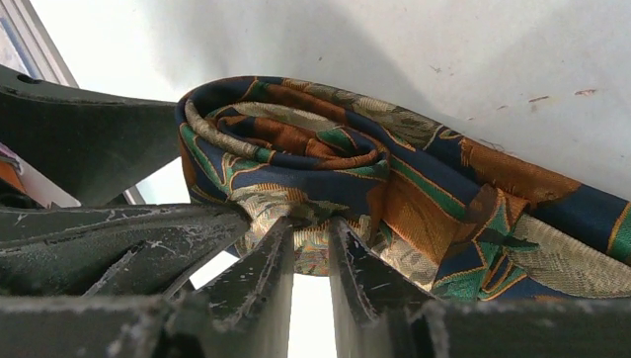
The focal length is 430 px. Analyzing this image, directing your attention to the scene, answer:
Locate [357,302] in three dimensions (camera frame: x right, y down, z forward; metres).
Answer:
(0.008, 0.024, 0.082)

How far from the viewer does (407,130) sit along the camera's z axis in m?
0.14

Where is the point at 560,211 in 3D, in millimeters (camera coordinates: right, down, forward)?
(66, 9, 114)

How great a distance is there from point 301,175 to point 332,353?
0.426ft

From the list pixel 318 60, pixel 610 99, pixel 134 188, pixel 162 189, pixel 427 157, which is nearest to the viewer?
pixel 610 99

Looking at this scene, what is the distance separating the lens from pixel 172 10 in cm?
22.2

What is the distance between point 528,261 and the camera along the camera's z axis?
0.389 ft

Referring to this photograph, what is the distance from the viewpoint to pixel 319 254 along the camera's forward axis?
15.4 centimetres

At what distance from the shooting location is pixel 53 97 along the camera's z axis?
173 mm

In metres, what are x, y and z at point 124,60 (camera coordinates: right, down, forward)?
(-0.126, -0.078, 0.277)

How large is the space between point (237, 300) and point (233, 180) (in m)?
0.07

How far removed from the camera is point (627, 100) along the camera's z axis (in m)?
0.10

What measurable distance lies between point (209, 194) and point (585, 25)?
4.86 inches

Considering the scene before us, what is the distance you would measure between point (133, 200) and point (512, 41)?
0.29 m

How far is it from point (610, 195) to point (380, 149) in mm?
65

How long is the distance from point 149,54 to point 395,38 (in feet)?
0.57

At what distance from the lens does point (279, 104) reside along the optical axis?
161 millimetres

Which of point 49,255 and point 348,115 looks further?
point 348,115

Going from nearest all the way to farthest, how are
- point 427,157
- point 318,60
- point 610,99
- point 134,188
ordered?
point 610,99
point 427,157
point 318,60
point 134,188

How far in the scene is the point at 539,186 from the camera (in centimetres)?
11.6

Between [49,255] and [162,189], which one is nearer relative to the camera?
[49,255]

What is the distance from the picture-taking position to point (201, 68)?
0.22 metres

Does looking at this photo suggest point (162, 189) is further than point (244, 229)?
Yes
